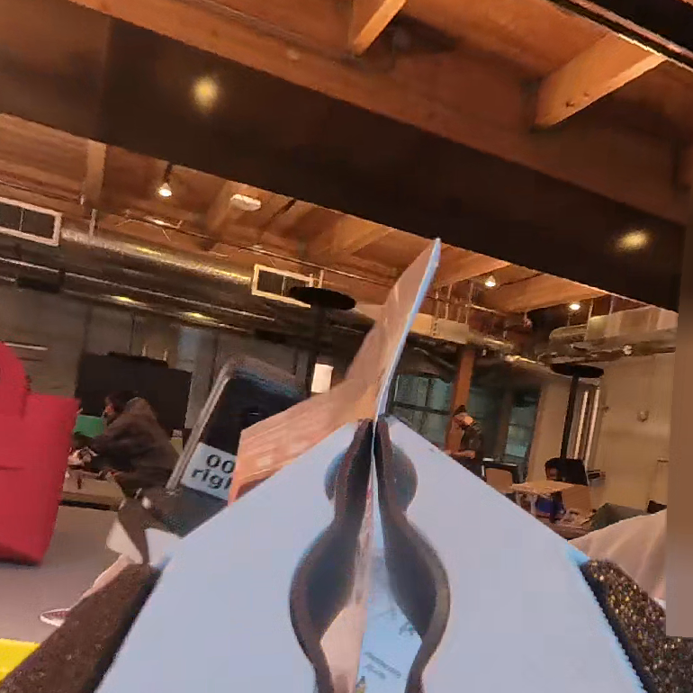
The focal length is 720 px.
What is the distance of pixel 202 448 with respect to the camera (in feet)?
1.249

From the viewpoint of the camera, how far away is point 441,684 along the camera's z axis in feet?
0.237

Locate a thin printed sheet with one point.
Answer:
(397,350)

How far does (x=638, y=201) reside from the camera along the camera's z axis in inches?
193.51

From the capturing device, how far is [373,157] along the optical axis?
14.810 feet

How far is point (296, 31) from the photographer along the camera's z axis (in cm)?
430.5

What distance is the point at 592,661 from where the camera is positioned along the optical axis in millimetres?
74

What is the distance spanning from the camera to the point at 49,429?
3.647ft
